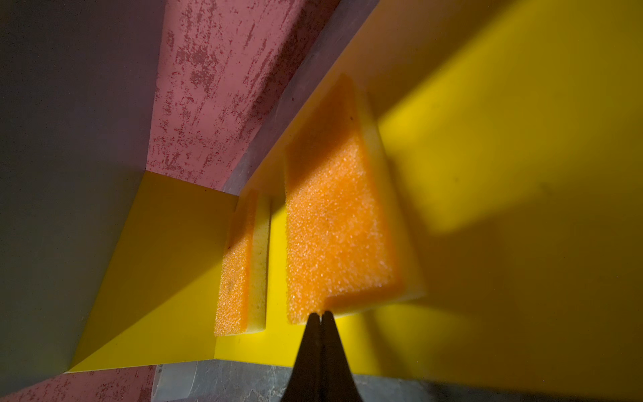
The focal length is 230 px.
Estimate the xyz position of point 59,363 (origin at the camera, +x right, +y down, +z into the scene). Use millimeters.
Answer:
(-200, 122, 175)

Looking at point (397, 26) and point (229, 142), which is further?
point (229, 142)

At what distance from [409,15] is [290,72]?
0.251m

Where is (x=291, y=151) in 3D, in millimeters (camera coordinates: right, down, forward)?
(-19, -29, 161)

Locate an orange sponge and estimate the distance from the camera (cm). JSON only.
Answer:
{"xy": [334, 226], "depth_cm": 10.3}

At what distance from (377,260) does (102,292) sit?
0.282 metres

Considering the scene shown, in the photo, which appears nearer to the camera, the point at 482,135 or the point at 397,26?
the point at 482,135

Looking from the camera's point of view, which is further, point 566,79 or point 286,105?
point 286,105

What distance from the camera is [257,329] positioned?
17.0 centimetres

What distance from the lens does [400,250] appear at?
8.0cm

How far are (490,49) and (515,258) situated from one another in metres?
0.071

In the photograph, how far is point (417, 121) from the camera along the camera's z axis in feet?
0.338

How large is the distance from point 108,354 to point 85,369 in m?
0.015

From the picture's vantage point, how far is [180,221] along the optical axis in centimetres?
28.5

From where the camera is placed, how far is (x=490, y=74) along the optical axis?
0.266 ft

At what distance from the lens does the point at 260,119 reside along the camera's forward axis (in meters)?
0.420

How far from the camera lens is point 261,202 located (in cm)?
21.7

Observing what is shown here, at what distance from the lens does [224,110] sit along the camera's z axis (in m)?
0.400
